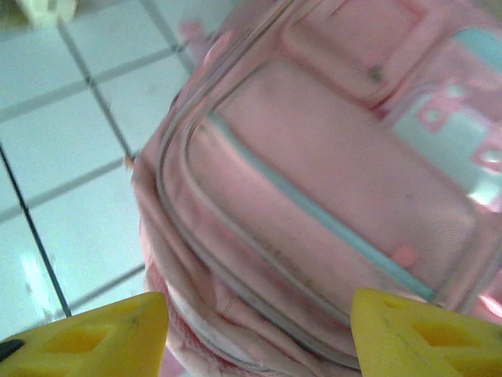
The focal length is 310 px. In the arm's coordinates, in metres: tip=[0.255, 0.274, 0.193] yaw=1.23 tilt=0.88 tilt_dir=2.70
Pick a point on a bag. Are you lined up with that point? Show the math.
Bag: at (337, 157)
Where the gripper would land if lowered vertically: (234, 317)
Gap right in the picture ≈ 0.083 m
Gap up in the picture ≈ 0.120 m
Picture right, in the arm's axes = (cos(yaw), sin(yaw)) = (cos(1.23), sin(1.23)) = (0.334, 0.942)
Picture up, in the arm's axes = (-sin(yaw), cos(yaw)) = (-0.942, 0.334)
Move = gap right × picture right + gap up × picture up = 0.083 × (0.334, 0.942) + 0.120 × (-0.942, 0.334) = (-0.085, 0.118) m
Target = tip + move = (0.255, 0.274) + (-0.085, 0.118) = (0.170, 0.392) m
Length of the move = √((-0.085)² + 0.118²) = 0.145 m
Lined up (within 0.02 m)? 0.145 ≥ 0.02, so no
